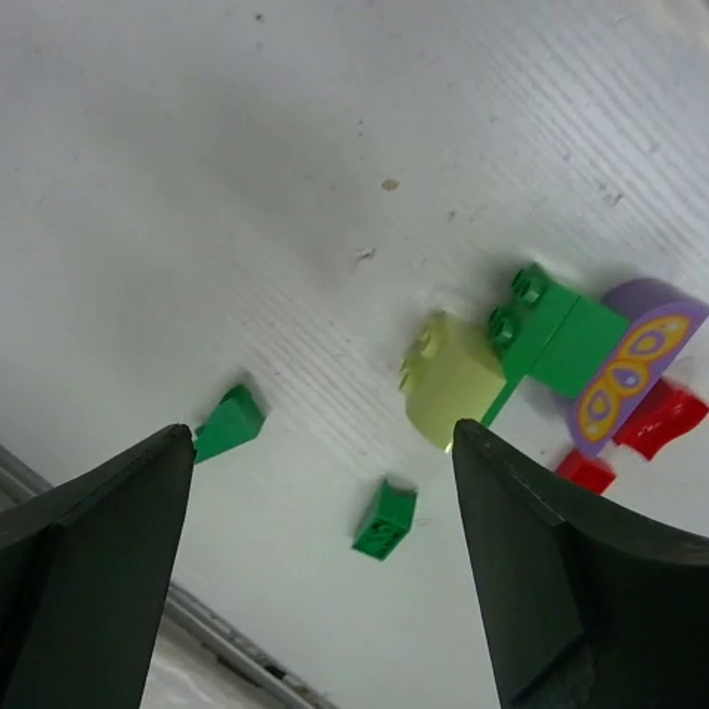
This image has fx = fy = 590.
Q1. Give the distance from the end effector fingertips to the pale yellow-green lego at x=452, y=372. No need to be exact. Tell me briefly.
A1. Estimated at 6 centimeters.

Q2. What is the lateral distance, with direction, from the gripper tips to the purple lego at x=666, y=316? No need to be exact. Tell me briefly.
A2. Estimate: 11 centimeters to the right.

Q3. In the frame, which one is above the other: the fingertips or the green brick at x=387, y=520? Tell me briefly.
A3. In the frame, the fingertips are above the green brick at x=387, y=520.

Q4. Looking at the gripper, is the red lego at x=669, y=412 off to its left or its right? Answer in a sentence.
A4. It's right for the red lego at x=669, y=412.

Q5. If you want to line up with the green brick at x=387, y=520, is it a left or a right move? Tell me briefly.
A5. Easy: right.

